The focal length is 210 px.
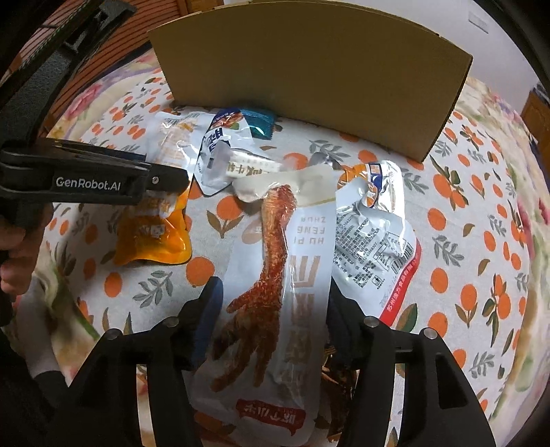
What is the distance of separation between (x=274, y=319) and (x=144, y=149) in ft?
0.741

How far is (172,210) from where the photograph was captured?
142mm

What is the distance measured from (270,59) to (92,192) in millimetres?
167

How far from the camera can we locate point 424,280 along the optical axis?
11.8cm

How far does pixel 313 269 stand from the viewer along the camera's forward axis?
0.353ft

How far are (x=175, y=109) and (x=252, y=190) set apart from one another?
20.2 cm

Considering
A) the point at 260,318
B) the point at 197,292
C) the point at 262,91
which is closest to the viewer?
the point at 260,318

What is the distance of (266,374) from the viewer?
0.090 meters

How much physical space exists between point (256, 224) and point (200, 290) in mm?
58

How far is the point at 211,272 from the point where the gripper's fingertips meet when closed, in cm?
4.0

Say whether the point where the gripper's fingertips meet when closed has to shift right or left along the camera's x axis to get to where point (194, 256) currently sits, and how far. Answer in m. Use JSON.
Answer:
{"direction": "left", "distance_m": 0.053}

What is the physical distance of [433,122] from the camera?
4.66 inches

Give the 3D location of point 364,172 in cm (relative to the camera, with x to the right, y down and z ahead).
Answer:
(7.2, -4.2, 14.5)

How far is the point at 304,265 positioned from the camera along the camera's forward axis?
109 mm

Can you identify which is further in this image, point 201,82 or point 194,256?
point 201,82

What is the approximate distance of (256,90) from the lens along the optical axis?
0.178 meters

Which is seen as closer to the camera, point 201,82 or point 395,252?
point 395,252

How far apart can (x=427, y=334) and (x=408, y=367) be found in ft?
0.051

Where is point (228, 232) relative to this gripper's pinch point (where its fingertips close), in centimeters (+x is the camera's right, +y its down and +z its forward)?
(-3.0, -3.3, 1.7)

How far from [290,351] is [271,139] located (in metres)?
0.173

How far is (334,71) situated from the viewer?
12.8cm

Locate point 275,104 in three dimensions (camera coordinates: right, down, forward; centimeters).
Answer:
(0.6, -12.4, 18.7)

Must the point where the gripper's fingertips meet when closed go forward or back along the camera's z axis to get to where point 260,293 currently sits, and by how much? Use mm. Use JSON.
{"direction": "back", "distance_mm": 20}

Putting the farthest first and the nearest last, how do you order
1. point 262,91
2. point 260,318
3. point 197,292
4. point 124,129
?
1. point 124,129
2. point 262,91
3. point 197,292
4. point 260,318

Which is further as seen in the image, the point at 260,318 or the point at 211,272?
the point at 211,272

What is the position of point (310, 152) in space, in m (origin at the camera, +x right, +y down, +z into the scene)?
(0.036, -0.067, 0.175)

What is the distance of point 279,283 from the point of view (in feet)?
0.355
